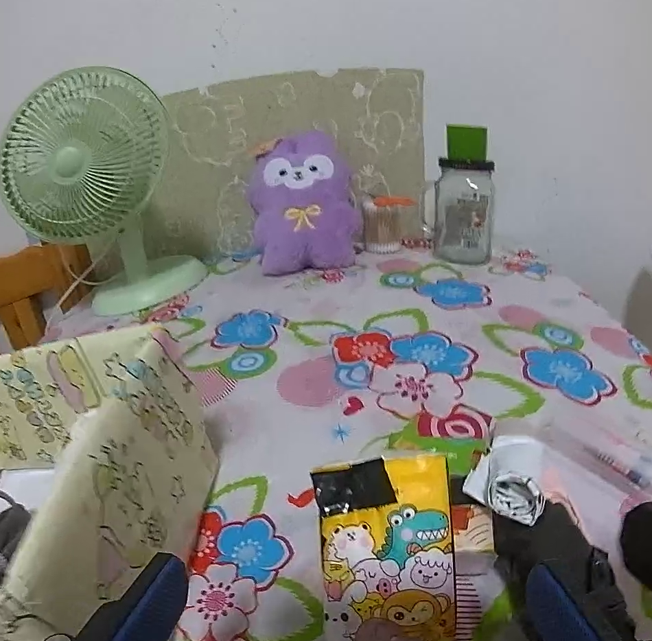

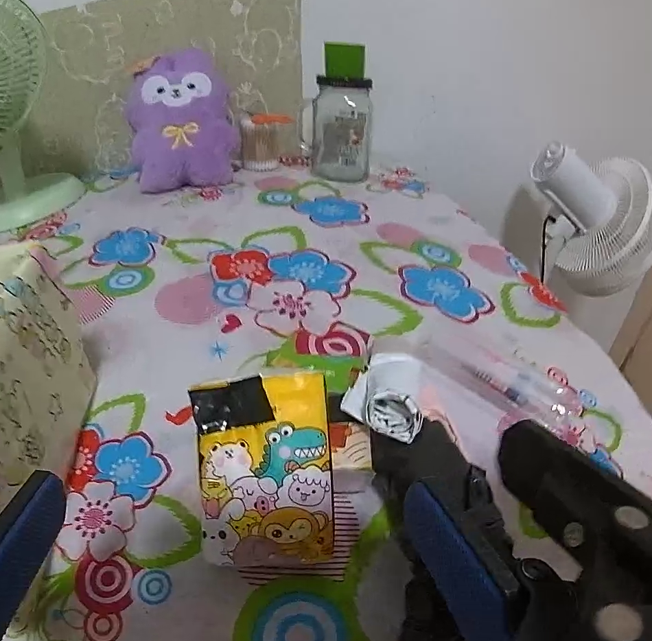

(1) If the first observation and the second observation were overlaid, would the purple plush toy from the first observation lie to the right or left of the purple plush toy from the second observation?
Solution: right
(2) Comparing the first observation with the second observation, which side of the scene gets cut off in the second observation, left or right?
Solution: left
